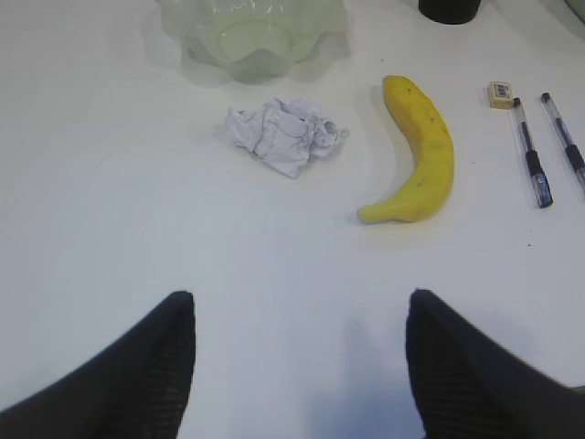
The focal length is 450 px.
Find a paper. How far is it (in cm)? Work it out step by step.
Pixel: (287, 133)
Edge pixels: (265, 162), (301, 99)
Size in pixels = √((301 - 265)² + (162 - 99)²) = 73 px
Real size ≈ 7.1 cm
Depth = focal length × real size / size in pixels = 450 × 7.1 / 73 = 43.8 cm
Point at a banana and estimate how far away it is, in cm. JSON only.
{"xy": [423, 194], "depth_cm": 38.7}
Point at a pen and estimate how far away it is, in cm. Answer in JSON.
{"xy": [539, 180], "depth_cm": 43.4}
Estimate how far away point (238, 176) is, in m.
0.436
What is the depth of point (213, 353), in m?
0.335
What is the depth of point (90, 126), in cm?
47.0
